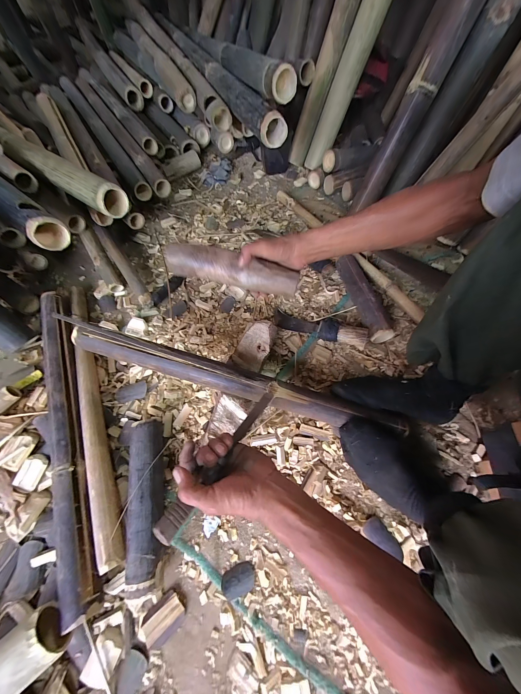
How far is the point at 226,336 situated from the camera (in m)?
0.599

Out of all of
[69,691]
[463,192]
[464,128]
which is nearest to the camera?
[463,192]

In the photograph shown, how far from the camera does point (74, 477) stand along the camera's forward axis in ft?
1.384

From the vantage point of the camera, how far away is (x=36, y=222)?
1.442ft

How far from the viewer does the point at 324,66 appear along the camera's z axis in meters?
0.705

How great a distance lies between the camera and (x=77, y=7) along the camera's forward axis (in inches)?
53.56

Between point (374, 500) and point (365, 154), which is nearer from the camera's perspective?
point (374, 500)

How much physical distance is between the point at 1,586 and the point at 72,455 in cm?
22.1

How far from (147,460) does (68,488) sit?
0.446ft

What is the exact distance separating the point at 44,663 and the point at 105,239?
0.825 m

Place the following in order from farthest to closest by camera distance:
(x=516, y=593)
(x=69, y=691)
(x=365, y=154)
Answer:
(x=365, y=154), (x=69, y=691), (x=516, y=593)

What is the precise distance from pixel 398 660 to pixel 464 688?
4.3cm

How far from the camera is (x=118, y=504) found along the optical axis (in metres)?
0.416

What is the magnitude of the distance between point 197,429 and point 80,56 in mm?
2300

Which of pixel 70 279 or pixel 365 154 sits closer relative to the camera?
pixel 70 279

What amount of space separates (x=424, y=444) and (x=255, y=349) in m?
0.396

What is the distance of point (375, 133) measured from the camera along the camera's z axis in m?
1.000

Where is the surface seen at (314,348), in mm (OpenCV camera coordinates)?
(132, 3, 573)

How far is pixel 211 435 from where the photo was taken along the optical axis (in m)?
0.439

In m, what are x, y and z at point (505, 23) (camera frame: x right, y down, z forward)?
(0.489, -0.647, 0.468)

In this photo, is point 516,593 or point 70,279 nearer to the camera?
point 516,593

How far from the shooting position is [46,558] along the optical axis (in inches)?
15.71

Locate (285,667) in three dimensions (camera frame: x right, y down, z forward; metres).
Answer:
(0.037, 0.475, 0.347)
